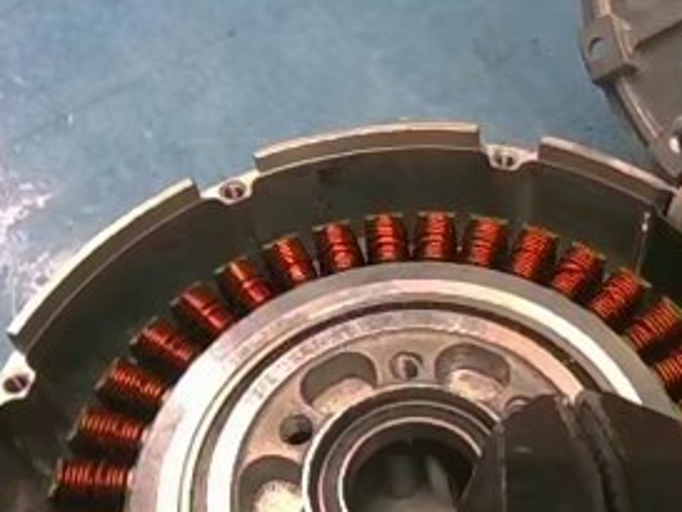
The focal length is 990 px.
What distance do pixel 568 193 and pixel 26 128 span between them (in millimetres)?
110

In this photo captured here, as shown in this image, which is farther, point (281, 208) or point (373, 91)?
point (373, 91)

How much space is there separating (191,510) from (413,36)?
0.113m

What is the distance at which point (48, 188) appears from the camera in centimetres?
18.0

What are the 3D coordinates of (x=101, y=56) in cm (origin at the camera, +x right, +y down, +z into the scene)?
(-4.5, -3.8, 19.9)

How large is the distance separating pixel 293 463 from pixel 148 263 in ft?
0.100

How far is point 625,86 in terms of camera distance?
121mm

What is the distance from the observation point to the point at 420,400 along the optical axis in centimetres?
11.3

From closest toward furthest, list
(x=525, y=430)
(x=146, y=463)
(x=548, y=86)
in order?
(x=525, y=430) → (x=146, y=463) → (x=548, y=86)

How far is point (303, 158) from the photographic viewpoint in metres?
0.124

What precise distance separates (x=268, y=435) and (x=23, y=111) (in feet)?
0.348

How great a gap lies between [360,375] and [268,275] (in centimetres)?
1.8

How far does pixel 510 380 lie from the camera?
4.39 inches

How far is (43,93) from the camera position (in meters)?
0.194

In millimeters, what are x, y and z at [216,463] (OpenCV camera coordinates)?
(-14, 23, 110)

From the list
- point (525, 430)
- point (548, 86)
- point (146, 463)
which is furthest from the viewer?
point (548, 86)

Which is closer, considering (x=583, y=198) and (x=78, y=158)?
(x=583, y=198)

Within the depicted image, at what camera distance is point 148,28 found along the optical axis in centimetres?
20.3

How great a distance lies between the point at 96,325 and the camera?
120 millimetres

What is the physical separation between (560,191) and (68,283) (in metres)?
0.059

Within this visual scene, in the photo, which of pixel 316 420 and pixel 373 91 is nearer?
pixel 316 420

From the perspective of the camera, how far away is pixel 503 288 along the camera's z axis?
0.116m

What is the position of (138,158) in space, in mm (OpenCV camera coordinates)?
(-35, -17, 182)
